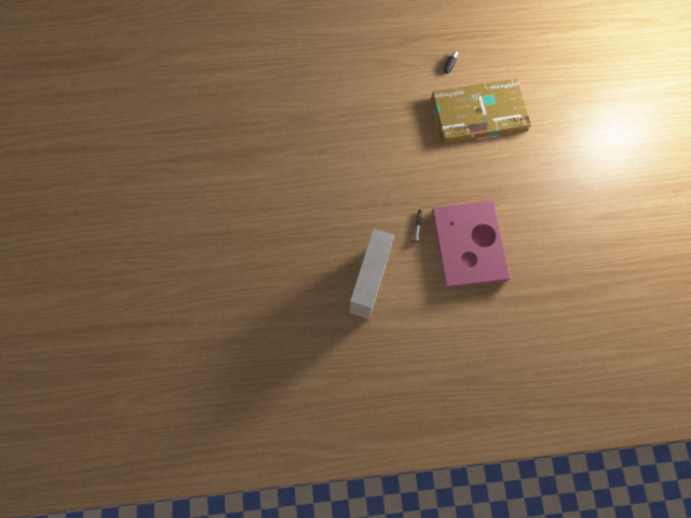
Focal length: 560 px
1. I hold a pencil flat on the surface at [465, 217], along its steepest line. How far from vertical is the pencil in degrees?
90
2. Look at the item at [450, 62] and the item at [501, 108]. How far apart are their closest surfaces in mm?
39
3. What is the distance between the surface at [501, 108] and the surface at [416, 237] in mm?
269
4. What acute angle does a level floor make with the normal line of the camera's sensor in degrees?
73
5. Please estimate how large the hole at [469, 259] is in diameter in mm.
26
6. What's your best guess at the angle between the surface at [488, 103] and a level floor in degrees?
0
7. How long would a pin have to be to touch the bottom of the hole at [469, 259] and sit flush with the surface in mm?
8
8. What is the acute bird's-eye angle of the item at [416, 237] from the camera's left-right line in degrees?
80
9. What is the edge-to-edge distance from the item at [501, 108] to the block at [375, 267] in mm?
210
